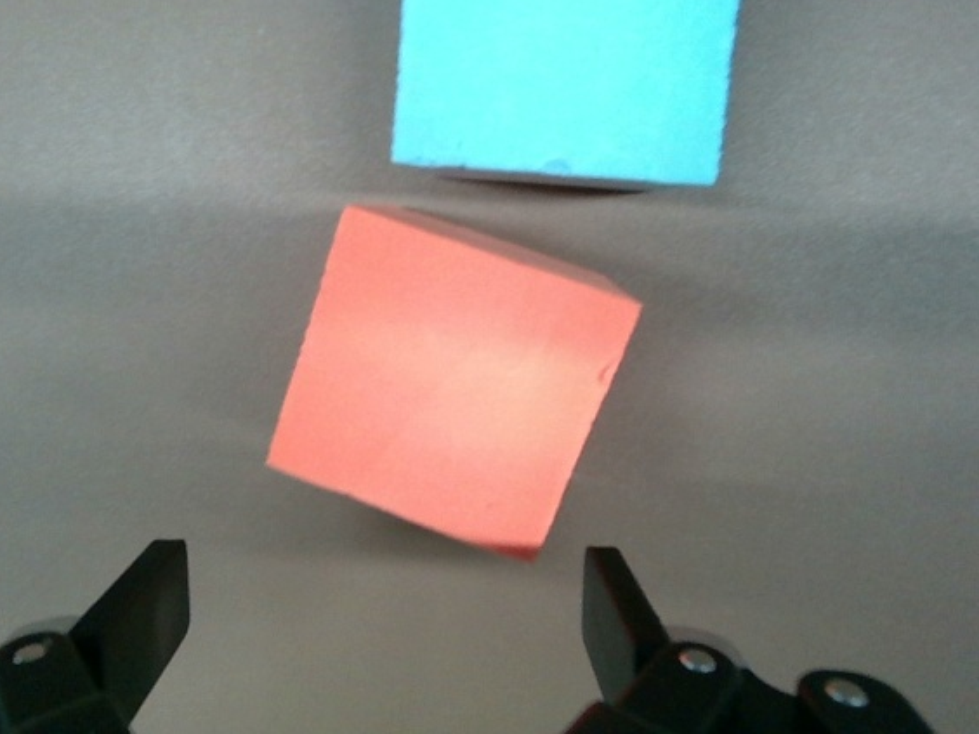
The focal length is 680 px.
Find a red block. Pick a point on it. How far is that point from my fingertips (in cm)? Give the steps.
Where the fingertips would meet: pixel (386, 579), depth ≈ 16.4 cm
Red block: pixel (457, 401), depth ≈ 13.8 cm
Ahead = object depth − fingertip depth = 13.8 − 16.4 = -2.6 cm
Right of the fingertips ≈ 1.6 cm
Down from the fingertips ≈ -4.7 cm
Distance = √(ahead² + right² + down²) = √((-2.6)² + 1.6² + (-4.7)²) = 5.6 cm
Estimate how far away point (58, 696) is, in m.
0.090
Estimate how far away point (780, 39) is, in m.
0.171
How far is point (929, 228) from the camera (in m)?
0.175
